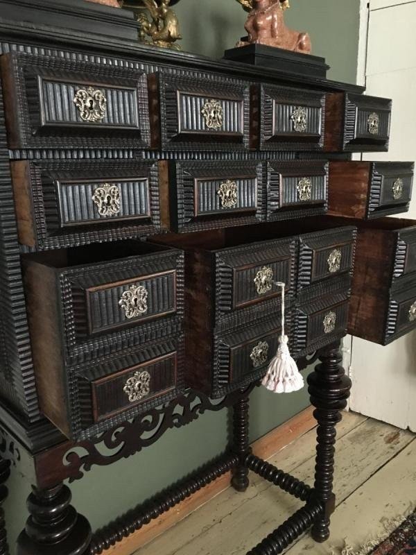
what is the distance from camera to the turned bobbin leg near 327,419 minus the distance to the white tassel near 282,363
[A] 0.6 m
[B] 0.4 m
A
Which is nearest the camera out of the scrolled openwork carving near 91,104 and the dark wooden plinth near 279,60?
[A] the dark wooden plinth
[B] the scrolled openwork carving
B
depth of the spot at pixel 410,340
[A] 6.0 m
[B] 2.9 m
[C] 1.4 m
B
Find the distance between the spot at pixel 303,90 and the turned bobbin leg near 327,419.
[A] 2.1 m
[B] 1.0 m
B
Along the viewing direction, how far away is the spot at pixel 303,90?
[A] 0.5 m
[B] 1.6 m
[C] 0.7 m
[D] 1.1 m
B
At what distance from the camera does the spot at pixel 186,465 appear?
[A] 2.5 m
[B] 0.6 m
[C] 1.0 m
[D] 1.6 m
A
What's the depth to the spot at pixel 90,253?
[A] 2.5 m
[B] 1.0 m
[C] 4.0 m
[D] 1.6 m
D
Report the point-to-point distance between the scrolled openwork carving near 91,104 and the white tassel near 282,363.
[A] 0.5 m
[B] 0.7 m
B
